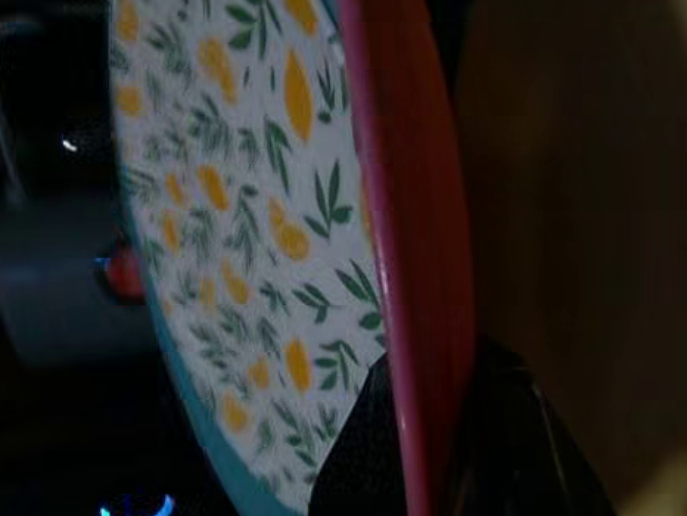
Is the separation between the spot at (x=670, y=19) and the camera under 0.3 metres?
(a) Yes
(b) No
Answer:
(a)
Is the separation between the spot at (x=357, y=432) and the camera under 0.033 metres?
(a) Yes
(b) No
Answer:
(b)
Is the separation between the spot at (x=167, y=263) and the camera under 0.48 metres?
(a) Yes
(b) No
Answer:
(a)
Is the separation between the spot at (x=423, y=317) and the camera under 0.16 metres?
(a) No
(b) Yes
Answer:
(b)
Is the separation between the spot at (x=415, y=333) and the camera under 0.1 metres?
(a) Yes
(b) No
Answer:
(a)
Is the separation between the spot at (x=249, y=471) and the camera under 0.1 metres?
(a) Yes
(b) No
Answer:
(b)
